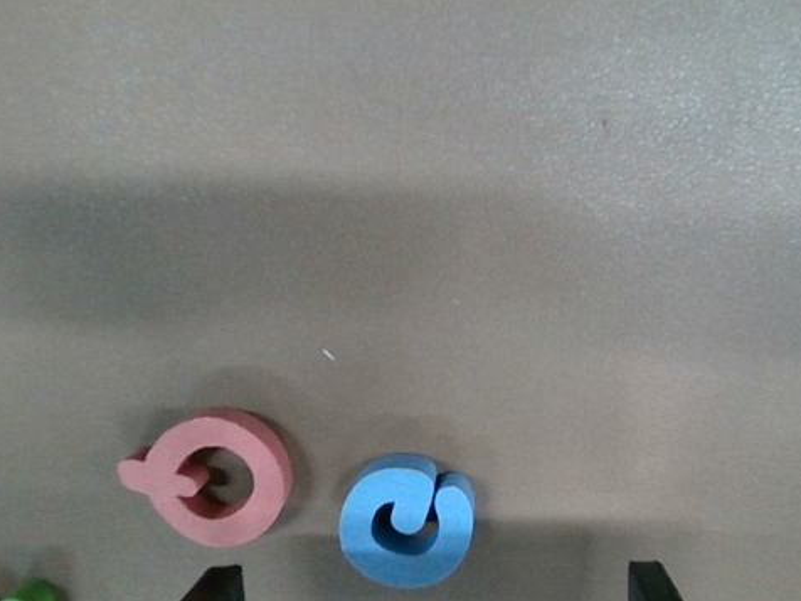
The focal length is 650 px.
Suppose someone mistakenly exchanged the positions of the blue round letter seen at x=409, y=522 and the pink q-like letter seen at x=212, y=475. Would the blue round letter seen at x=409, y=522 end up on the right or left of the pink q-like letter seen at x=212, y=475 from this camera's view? left
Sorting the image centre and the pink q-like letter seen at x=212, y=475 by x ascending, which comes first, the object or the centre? the object
